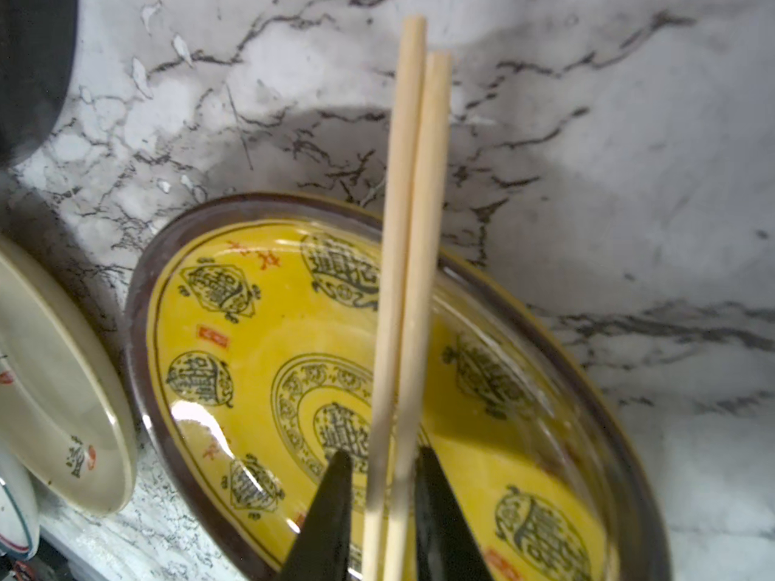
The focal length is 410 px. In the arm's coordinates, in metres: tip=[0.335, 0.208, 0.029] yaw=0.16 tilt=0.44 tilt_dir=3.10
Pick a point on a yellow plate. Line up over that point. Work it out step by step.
Yellow plate: pixel (254, 286)
Spot straight below the gripper: (419, 410)
Offset right in the picture ≈ -0.046 m
Offset up in the picture ≈ 0.030 m
Picture right, in the arm's axes = (cos(yaw), sin(yaw)) = (cos(0.16), sin(0.16)) = (0.987, 0.159)
Picture up, in the arm's axes = (-sin(yaw), cos(yaw)) = (-0.159, 0.987)
Move = offset right × picture right + offset up × picture up = -0.046 × (0.987, 0.159) + 0.030 × (-0.159, 0.987) = (-0.050, 0.022) m
New position = tip + move = (0.335, 0.208) + (-0.050, 0.022) = (0.285, 0.230) m
Distance to move = √((-0.050)² + 0.022²) = 0.055 m
Already lined up (within 0.02 m)? 0.055 ≥ 0.02, so no
